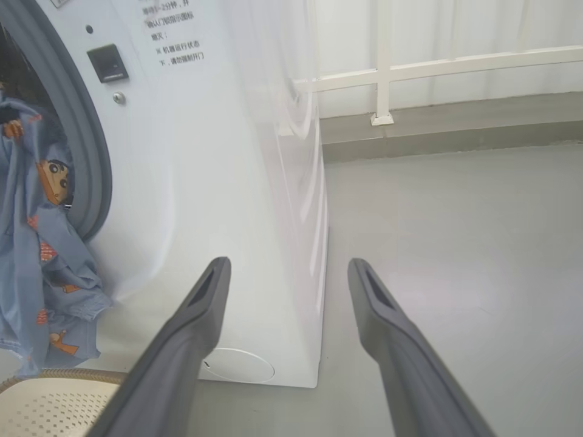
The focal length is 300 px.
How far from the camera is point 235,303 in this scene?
31.8 cm

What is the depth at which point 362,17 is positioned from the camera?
95.9 centimetres

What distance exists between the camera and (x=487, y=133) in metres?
0.939

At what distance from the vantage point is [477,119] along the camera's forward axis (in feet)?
3.254

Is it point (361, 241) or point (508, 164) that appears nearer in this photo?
point (361, 241)

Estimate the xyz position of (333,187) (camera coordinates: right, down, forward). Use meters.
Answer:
(0.130, -0.094, 0.937)

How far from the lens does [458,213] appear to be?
740 millimetres

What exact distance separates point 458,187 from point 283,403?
716 millimetres

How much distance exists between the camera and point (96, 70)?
21.1 centimetres

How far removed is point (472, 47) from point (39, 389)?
1.347 meters

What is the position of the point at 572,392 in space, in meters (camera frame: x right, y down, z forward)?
(0.390, 0.240, 0.384)

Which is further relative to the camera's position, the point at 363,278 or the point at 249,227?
the point at 249,227

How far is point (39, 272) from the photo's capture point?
28.7 centimetres

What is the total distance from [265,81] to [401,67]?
95.9 centimetres

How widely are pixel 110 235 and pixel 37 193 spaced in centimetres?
7.9

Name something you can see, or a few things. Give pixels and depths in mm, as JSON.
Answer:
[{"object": "white railing", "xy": [440, 69], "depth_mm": 991}, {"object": "garment", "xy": [7, 243], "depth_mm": 288}, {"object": "grey gasket", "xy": [93, 176], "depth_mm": 264}]

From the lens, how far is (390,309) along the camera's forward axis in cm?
7.9

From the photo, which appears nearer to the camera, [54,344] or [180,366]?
[180,366]
